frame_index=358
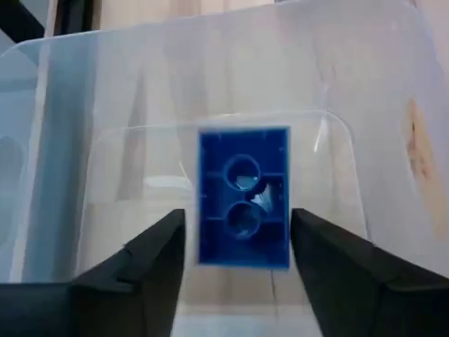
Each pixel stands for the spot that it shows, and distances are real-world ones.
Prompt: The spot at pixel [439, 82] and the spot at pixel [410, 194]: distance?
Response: It comes to 0.076 metres.

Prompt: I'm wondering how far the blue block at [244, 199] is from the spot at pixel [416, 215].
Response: Around 0.116 metres, point to point.

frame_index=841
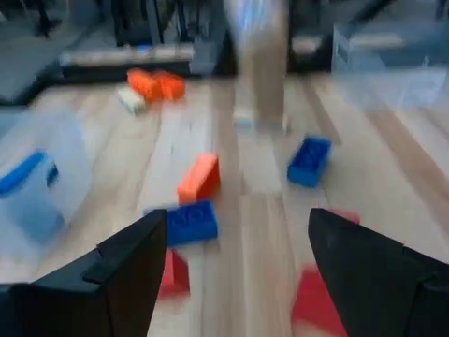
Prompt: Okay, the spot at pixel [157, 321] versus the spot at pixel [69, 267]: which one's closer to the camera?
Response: The spot at pixel [69, 267] is in front.

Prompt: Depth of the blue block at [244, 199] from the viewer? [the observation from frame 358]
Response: 0.112 metres or so.

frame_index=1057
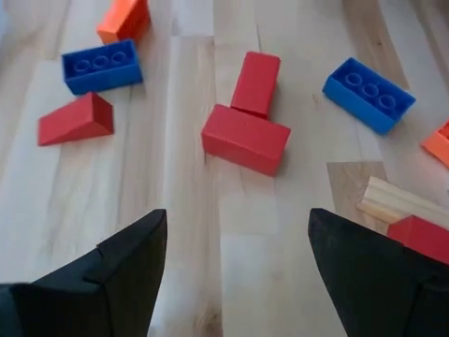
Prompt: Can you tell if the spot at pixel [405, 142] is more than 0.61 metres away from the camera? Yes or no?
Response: no

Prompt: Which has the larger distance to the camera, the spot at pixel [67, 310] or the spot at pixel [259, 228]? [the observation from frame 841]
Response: The farther one is the spot at pixel [259, 228].

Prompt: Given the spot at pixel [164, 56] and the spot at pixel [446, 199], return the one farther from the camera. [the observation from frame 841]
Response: The spot at pixel [164, 56] is farther.

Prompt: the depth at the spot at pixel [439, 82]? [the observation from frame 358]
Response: I'd say 0.193 metres.

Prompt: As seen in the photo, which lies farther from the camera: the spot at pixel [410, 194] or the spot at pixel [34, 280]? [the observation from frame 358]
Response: The spot at pixel [410, 194], I'd say.

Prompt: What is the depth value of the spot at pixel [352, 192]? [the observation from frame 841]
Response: About 0.323 metres.

